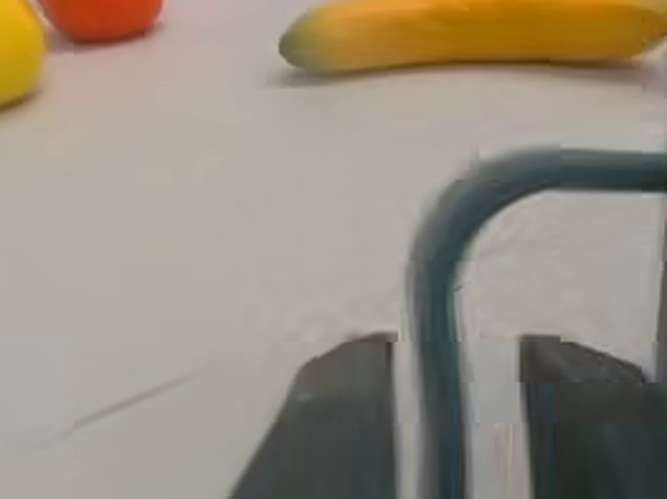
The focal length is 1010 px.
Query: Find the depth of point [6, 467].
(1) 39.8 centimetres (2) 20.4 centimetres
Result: (2) 20.4 centimetres
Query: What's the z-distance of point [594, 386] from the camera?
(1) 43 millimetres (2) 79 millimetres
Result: (2) 79 millimetres
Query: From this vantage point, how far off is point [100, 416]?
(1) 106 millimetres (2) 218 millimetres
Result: (2) 218 millimetres
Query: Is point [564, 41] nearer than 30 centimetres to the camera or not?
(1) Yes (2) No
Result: (2) No
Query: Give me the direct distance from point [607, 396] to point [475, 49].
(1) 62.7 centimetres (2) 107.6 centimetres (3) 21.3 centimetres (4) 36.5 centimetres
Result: (4) 36.5 centimetres
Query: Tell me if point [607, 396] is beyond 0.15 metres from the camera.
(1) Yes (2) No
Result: (2) No
